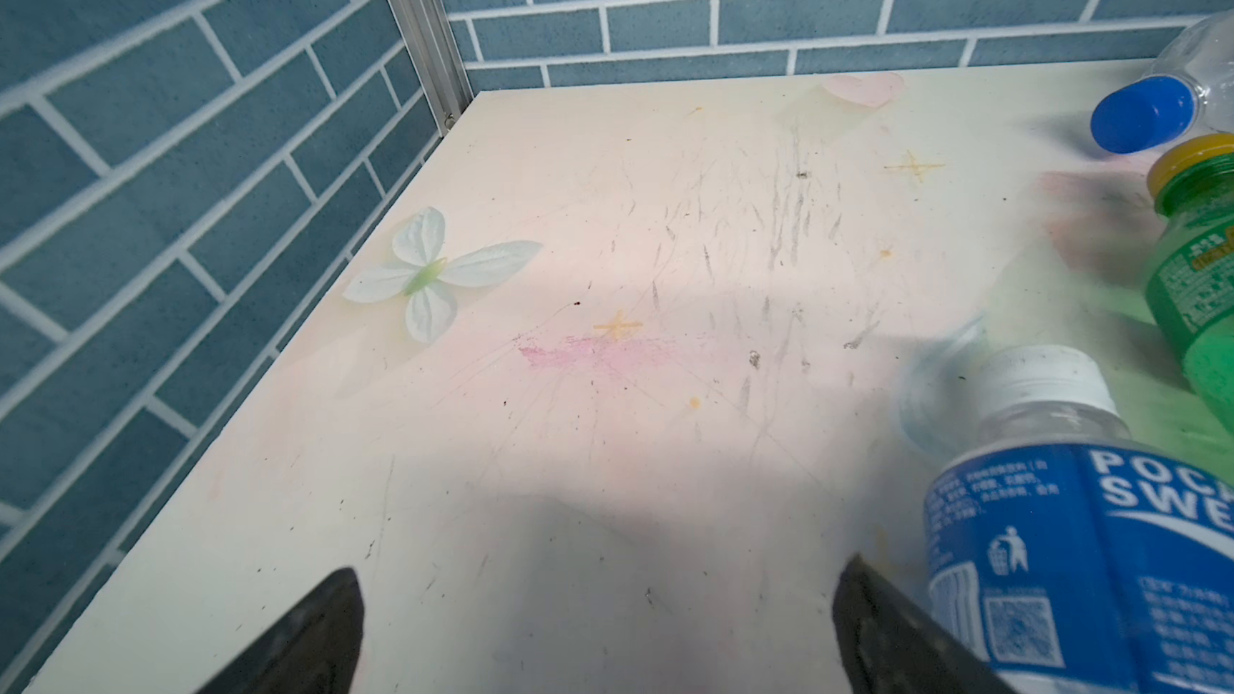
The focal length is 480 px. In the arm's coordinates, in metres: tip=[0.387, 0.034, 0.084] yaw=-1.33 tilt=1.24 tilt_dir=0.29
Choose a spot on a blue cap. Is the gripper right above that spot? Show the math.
Blue cap: pixel (1145, 114)
Going straight down, the gripper lands at: (624, 669)
Error right in the picture ~ 0.262 m
Error up in the picture ~ 0.189 m
Picture right, in the arm's axes = (cos(yaw), sin(yaw)) = (cos(-1.33), sin(-1.33)) = (0.238, -0.971)
Picture up, in the arm's axes = (-sin(yaw), cos(yaw)) = (0.971, 0.238)
Move = error right * picture right + error up * picture up = 0.262 * (0.238, -0.971) + 0.189 * (0.971, 0.238) = (0.246, -0.209) m
Target = tip + move = (0.387, 0.034) + (0.246, -0.209) = (0.633, -0.175) m
Distance to move = sqrt(0.246**2 + (-0.209)**2) = 0.323 m
Lined up (within 0.02 m)? 0.323 >= 0.02, so no
